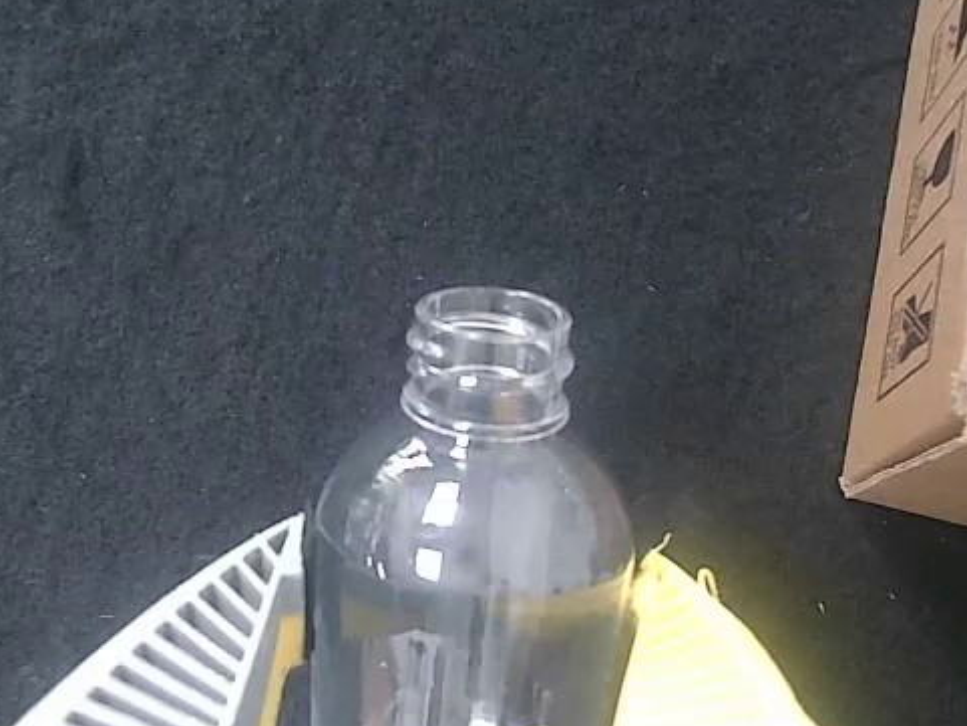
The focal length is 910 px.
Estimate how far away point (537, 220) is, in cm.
21.4
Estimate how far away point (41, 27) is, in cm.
24.7
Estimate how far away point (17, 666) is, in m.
0.190
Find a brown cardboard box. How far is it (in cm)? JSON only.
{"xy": [943, 453], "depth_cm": 14.7}
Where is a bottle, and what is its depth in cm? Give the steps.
Location: (469, 543)
Opposite edges: (310, 597), (628, 597)
Span in pixels = 628 - 310 = 318 px
Physical span ≈ 4.0 cm
Distance = focal length · physical span / span in pixels = 910 · 4.0 / 318 = 11.4 cm
